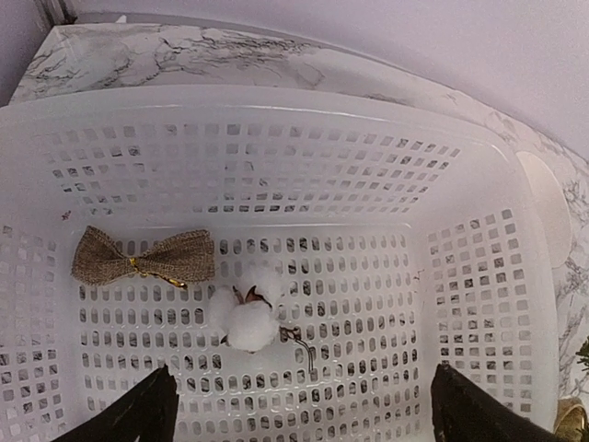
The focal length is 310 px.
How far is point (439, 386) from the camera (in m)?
0.086
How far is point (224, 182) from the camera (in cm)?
17.9
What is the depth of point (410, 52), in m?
0.310
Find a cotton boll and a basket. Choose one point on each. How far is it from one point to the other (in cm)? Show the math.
Cotton boll: at (254, 326), depth ≈ 16.3 cm
Basket: at (391, 214), depth ≈ 24.1 cm
Gap in the image plane ≈ 11.7 cm
Depth gap = 24.1 − 16.3 = 7.8 cm
Straight-line distance = √(gap in the image plane² + depth gap²) = √(11.7² + 7.8²) = 14.1 cm
